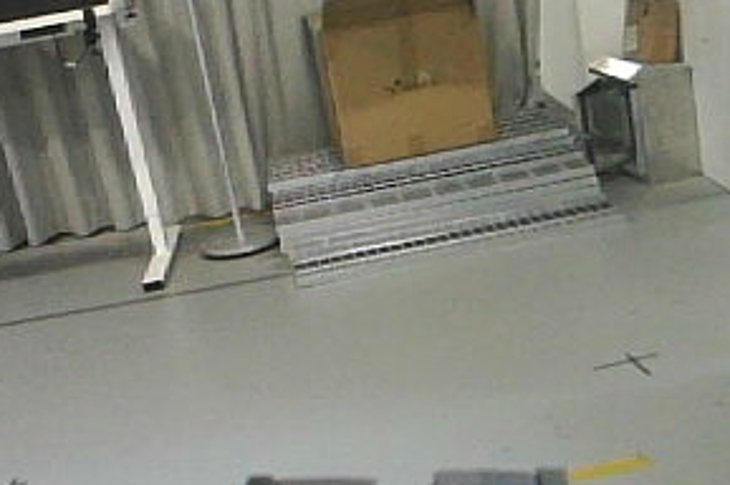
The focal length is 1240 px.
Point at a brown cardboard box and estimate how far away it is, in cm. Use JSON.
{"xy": [407, 51], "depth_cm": 382.2}
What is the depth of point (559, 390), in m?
2.55
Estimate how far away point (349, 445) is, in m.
2.45
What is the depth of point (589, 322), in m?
2.89
